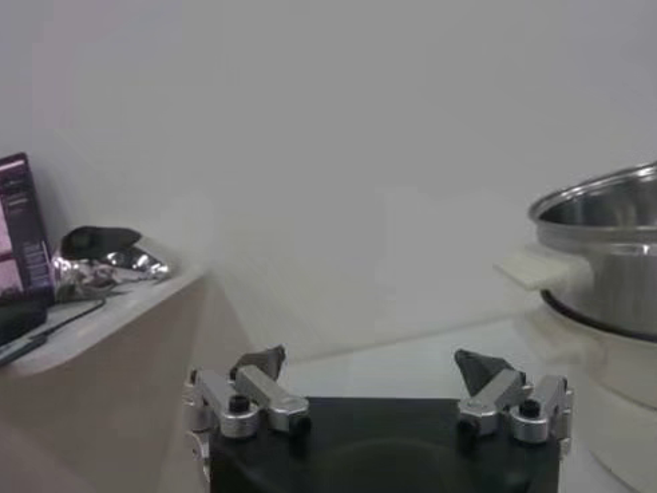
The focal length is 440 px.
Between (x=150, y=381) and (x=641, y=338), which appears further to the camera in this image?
(x=150, y=381)

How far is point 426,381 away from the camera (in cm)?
57.8

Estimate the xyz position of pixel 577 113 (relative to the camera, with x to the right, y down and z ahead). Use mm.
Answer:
(356, -190, 605)

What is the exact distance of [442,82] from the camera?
620 millimetres

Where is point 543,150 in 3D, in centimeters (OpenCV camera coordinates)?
(31.4, -13.9, 62.1)

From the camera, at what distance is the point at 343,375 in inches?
26.09

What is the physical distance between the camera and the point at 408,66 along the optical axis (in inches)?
24.49

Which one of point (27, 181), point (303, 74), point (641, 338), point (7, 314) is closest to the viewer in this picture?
point (641, 338)

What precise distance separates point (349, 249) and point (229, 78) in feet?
1.02

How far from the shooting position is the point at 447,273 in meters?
0.68

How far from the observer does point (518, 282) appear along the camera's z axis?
0.31 meters

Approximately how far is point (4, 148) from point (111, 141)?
0.598ft

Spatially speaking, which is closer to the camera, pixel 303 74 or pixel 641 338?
pixel 641 338

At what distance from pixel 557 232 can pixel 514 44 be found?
403 mm

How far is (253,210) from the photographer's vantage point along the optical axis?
694 millimetres

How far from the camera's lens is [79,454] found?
0.83m

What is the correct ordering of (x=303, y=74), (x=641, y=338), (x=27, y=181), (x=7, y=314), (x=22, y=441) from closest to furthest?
1. (x=641, y=338)
2. (x=7, y=314)
3. (x=303, y=74)
4. (x=27, y=181)
5. (x=22, y=441)

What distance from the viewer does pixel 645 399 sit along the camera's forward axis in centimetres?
28.6

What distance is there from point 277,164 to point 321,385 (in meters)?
0.34

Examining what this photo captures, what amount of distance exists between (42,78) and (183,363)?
0.50 meters

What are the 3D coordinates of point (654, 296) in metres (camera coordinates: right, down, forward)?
(0.199, 0.031, 0.254)

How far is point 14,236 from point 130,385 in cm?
30.6
